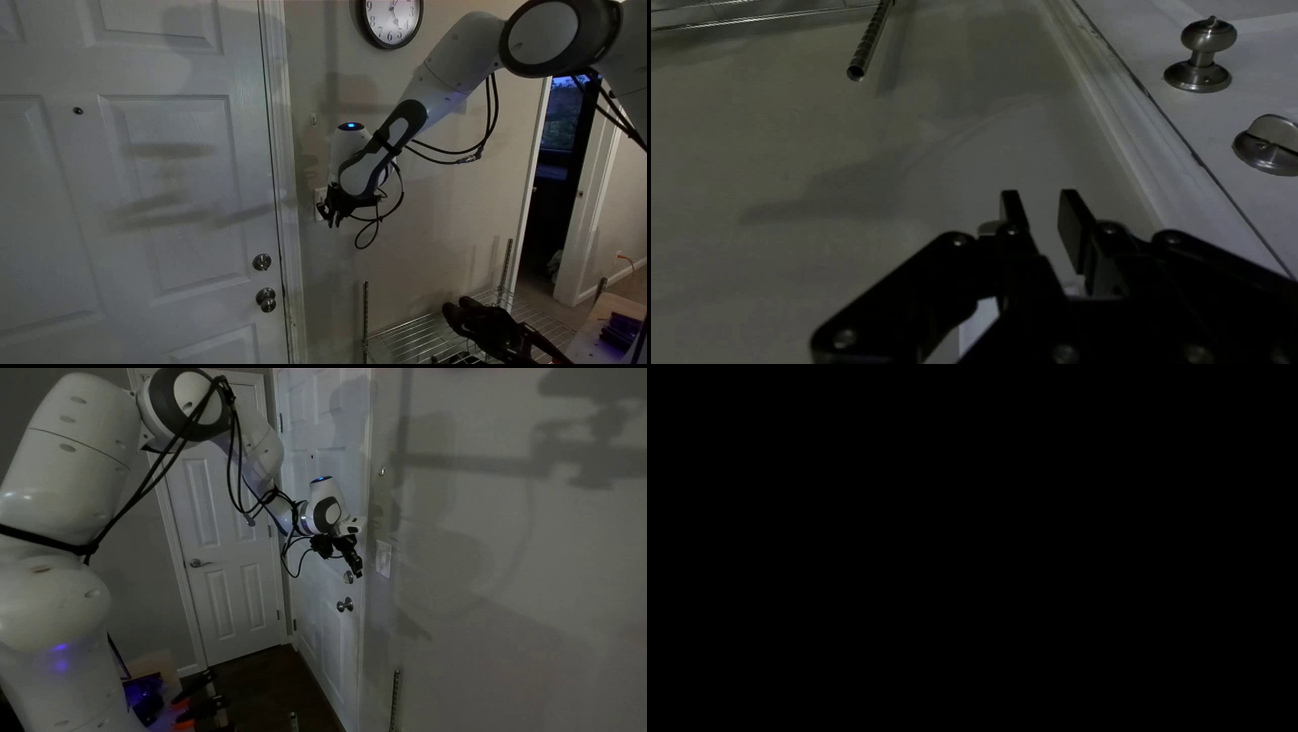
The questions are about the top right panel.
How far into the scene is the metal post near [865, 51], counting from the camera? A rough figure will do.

48 cm.

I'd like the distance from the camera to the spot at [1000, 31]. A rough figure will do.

57 cm.

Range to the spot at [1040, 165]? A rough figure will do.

34 cm.

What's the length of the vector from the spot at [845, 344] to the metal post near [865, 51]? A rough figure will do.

46 cm.

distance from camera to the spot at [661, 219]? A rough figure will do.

34 cm.

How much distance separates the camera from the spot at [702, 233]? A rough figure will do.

33 cm.

